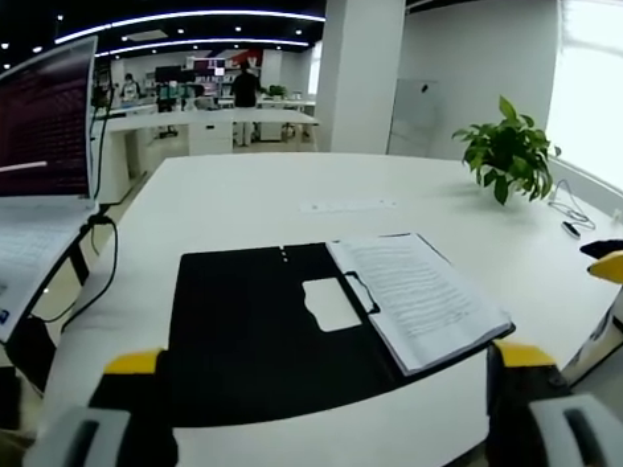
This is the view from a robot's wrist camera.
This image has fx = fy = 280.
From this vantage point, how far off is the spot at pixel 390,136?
3.89m
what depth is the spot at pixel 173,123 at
2.08m
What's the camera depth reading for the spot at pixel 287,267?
0.46m
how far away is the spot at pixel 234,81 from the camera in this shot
3.99m
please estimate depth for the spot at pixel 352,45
2.41m
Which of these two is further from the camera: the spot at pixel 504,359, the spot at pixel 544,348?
the spot at pixel 544,348
